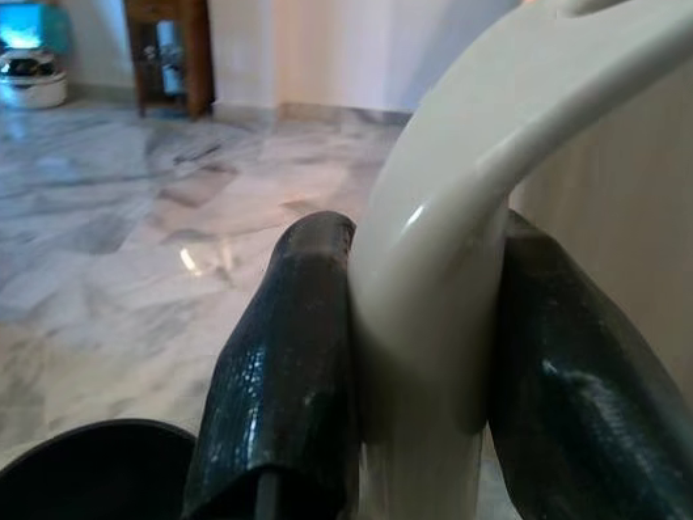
the surface at (x=452, y=260) → the surface at (x=368, y=312) length = 0.5 inches
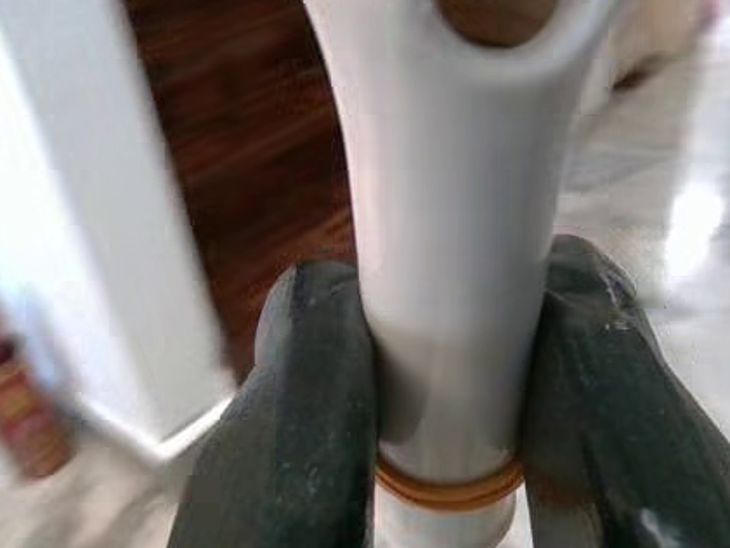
the surface at (x=44, y=153) → the broom handle @ (x=446, y=184) length = 33.6 inches
